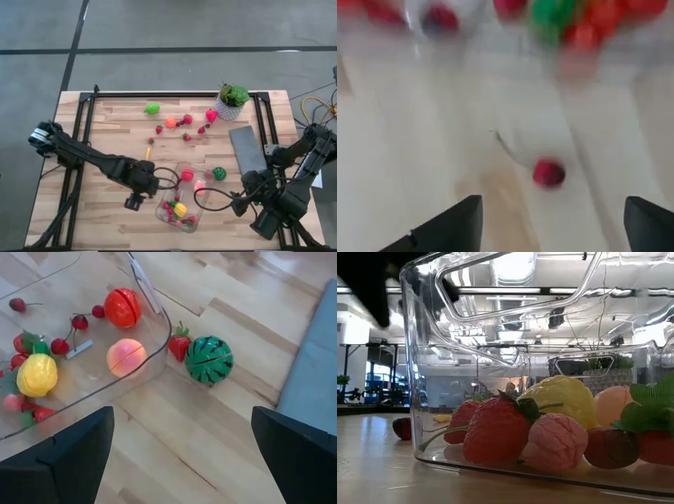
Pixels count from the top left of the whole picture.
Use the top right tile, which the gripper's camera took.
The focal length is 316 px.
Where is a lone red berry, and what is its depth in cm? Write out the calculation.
Position in the image: (548, 173)
Opposite edges: (533, 165), (563, 180)
Size in pixels = sqrt((563 - 533)**2 + (180 - 165)**2) = 34 px
Real size ~ 2.2 cm
Distance = focal length * real size / size in pixels = 316 * 2.2 / 34 = 20.4 cm
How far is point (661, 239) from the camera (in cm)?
8.2
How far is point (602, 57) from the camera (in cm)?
21.0
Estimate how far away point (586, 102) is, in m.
0.211
